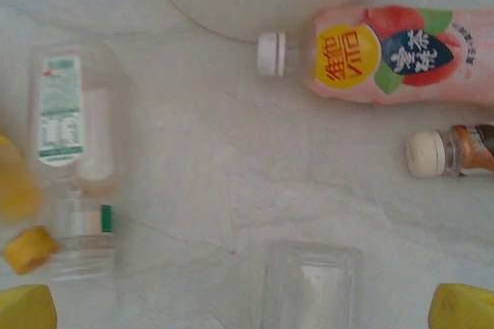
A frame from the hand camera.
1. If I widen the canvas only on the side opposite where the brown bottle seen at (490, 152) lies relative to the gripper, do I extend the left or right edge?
left
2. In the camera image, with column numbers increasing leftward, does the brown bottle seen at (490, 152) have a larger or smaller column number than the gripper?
smaller
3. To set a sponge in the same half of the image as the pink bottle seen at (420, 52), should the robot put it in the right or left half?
right
